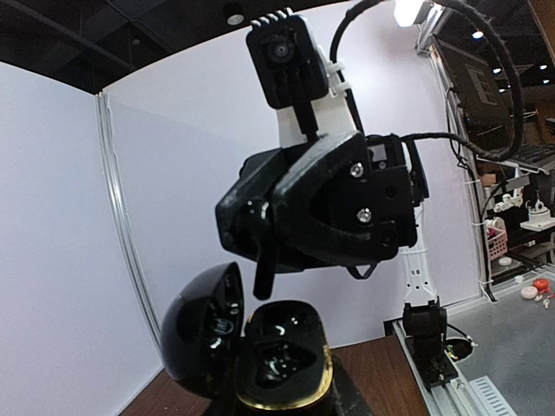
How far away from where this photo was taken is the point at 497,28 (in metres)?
2.810

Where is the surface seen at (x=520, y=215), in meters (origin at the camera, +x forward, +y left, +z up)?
(1.015, -1.053, 0.007)

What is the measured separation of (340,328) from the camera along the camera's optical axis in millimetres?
764

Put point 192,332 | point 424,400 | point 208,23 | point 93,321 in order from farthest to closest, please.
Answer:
1. point 208,23
2. point 93,321
3. point 424,400
4. point 192,332

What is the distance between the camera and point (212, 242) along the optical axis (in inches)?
32.09

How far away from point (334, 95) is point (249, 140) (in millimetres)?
641

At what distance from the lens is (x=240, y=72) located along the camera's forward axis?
2.492 ft

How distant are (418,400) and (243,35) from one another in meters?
1.005

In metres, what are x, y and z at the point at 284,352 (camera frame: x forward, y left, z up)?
(0.078, 0.000, -0.039)

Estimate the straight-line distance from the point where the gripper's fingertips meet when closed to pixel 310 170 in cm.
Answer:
7.0

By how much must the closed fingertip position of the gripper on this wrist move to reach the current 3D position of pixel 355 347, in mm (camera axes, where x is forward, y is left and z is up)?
(603, -183, -287)

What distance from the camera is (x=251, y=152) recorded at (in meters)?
0.774

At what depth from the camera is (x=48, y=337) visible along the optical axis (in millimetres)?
466

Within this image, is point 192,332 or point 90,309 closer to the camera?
point 192,332

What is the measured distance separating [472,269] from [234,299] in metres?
0.821

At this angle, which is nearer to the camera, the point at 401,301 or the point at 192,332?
the point at 192,332

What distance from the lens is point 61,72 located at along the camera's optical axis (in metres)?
1.992

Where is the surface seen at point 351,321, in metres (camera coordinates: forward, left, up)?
(0.760, -0.183, -0.291)

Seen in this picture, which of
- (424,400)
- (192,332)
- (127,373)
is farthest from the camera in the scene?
(127,373)

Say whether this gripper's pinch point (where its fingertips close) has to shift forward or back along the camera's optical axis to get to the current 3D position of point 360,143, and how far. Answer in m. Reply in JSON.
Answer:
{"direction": "forward", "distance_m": 0.038}

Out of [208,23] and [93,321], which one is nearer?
[93,321]

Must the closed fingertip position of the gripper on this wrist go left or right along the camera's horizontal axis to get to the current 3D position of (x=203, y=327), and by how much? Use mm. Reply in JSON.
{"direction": "left", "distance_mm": 25}

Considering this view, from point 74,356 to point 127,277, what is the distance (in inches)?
13.21

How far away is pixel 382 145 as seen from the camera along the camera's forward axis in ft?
0.495

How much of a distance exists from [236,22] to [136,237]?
2286 mm

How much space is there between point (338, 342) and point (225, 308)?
0.772 metres

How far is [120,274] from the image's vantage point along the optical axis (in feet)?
2.607
